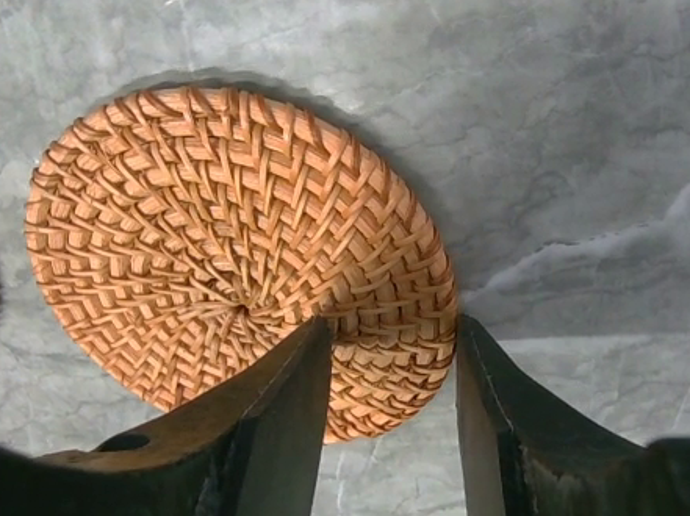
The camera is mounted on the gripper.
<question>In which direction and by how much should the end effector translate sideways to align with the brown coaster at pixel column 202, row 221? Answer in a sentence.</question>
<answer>The TCP must translate sideways to align with the brown coaster at pixel column 202, row 221, by 4.1cm left.</answer>
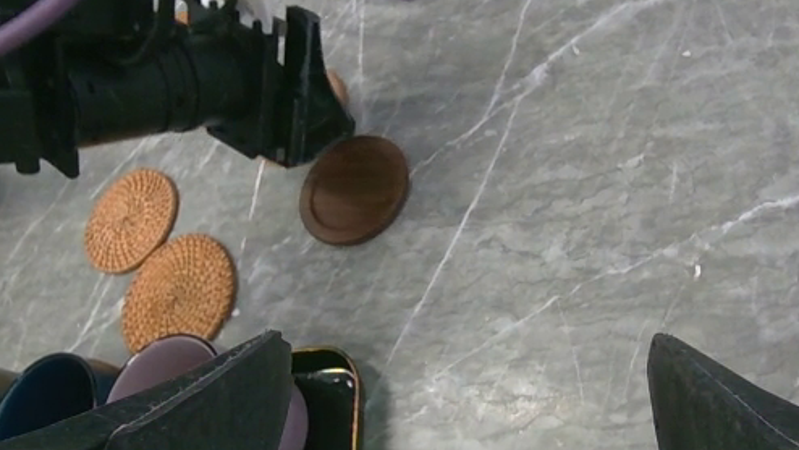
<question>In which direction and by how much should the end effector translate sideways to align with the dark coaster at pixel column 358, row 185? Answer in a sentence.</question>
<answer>The TCP must translate sideways to align with the dark coaster at pixel column 358, row 185, by 9.5cm left.</answer>
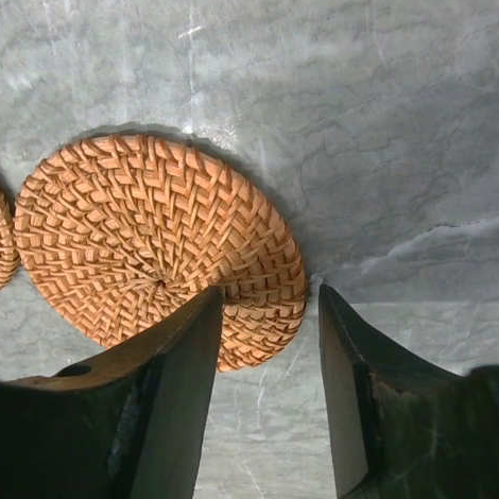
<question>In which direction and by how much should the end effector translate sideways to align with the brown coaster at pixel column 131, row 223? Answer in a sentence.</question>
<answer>The TCP must translate sideways to align with the brown coaster at pixel column 131, row 223, by 4.6cm left.</answer>
